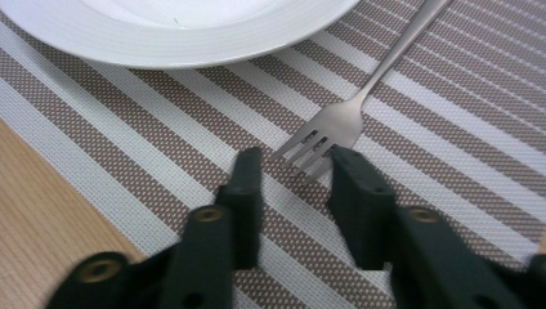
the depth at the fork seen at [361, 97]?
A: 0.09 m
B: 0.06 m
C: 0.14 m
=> C
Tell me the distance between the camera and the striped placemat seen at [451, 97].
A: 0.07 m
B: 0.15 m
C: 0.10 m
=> B
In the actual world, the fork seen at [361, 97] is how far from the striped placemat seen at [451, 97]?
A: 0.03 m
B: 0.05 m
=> B
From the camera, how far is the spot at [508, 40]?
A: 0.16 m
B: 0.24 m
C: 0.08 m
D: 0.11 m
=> A
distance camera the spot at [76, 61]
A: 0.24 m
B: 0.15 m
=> B
